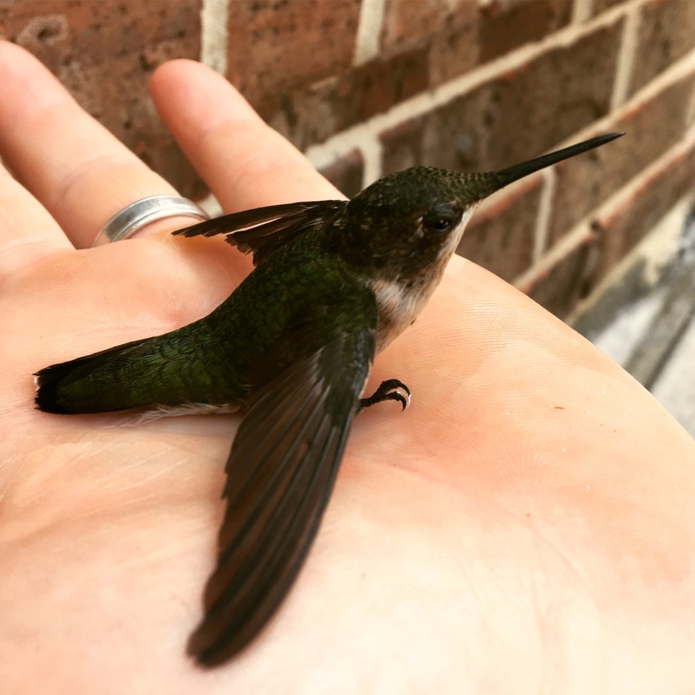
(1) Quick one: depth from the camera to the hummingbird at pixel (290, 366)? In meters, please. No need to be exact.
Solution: Its depth is about 0.15 meters.
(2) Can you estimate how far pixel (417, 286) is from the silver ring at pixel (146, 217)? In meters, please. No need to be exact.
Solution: Close to 0.06 meters.
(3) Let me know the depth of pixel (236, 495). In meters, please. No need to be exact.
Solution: Around 0.14 meters.
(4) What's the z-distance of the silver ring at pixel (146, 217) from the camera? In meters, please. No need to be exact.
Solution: It's roughly 0.20 meters from the lens.
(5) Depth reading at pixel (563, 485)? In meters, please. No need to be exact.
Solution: Pixel (563, 485) sits about 0.15 meters away.
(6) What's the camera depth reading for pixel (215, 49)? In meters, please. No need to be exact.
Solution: I'd say 0.21 meters.
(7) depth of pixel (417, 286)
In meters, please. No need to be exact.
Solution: Its depth is about 0.16 meters.
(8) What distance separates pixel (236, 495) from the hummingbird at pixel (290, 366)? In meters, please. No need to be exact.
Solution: Roughly 0.02 meters in a straight line.
